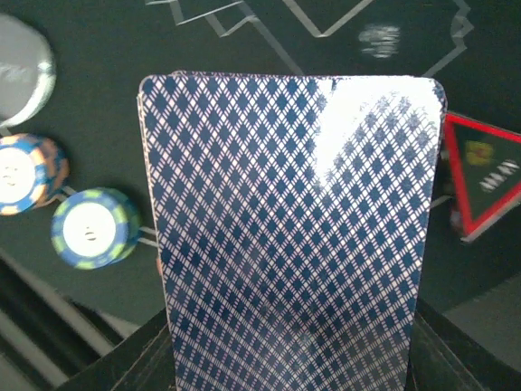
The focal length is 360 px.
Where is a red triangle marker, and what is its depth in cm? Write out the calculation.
Location: (499, 166)
Opposite edges: (479, 236), (511, 132)
Apparent span = sqrt((511 - 479)^2 + (236 - 132)^2) = 109 px
Physical span: about 5.2 cm
Distance from the camera = focal length * physical span / apparent span = 360 * 5.2 / 109 = 17.2 cm
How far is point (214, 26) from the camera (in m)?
0.190
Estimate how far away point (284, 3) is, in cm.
18.7
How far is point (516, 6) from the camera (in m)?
0.177
